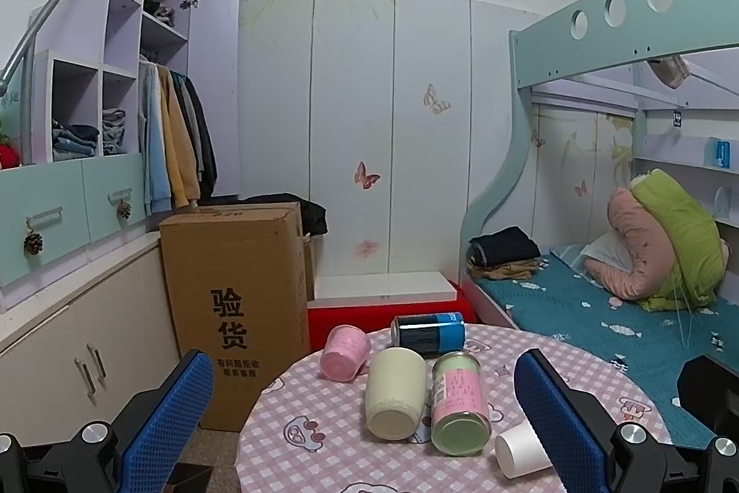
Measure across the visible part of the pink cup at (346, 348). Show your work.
True span: about 8.7 cm
Opposite edges: (335, 380), (355, 326)
Span in the image = sqrt((355 - 335)^2 + (380 - 326)^2) = 58 px
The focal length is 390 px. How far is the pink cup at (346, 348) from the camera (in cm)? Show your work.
Depth = focal length * true span / span in the image = 390 * 8.7 / 58 = 58.5 cm
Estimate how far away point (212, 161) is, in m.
1.599
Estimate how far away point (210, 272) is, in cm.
114.7
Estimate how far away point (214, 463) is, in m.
1.138
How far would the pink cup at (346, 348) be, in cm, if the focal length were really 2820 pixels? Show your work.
Depth = focal length * true span / span in the image = 2820 * 8.7 / 58 = 423.0 cm
